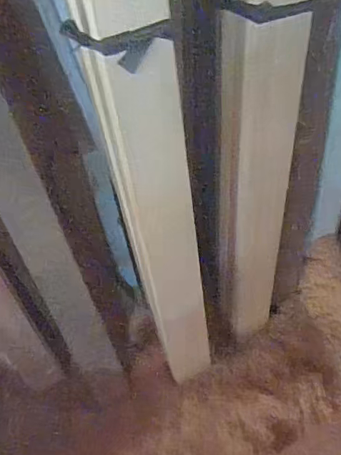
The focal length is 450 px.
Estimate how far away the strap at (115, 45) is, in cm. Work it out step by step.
Opposite edges: (60, 31), (174, 31)
Actual size ≈ 16.1 cm
Size in pixels = 174 − 60 = 114 px
Depth = focal length × actual size ÷ size in pixels = 450 × 16.1 ÷ 114 = 63.6 cm
